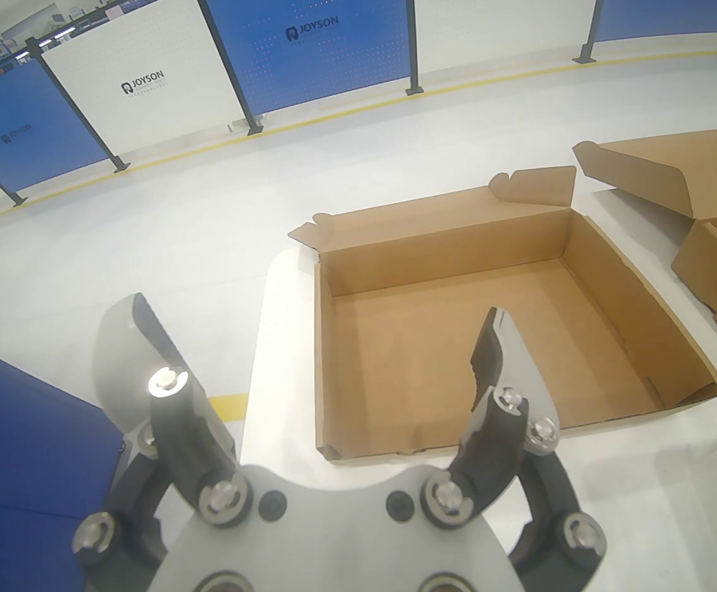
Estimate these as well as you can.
The camera's distance to the surface at (595, 175) comes out to 0.5 metres.
Looking through the camera, the surface at (242, 56) is about 2.4 metres away.
From the look of it, the surface at (281, 306) is 0.4 metres from the camera.
Looking through the camera, the surface at (180, 207) is about 2.2 metres away.
The camera's distance to the surface at (639, 40) comes out to 2.4 metres.
Looking through the camera, the surface at (607, 74) is about 2.4 metres away.
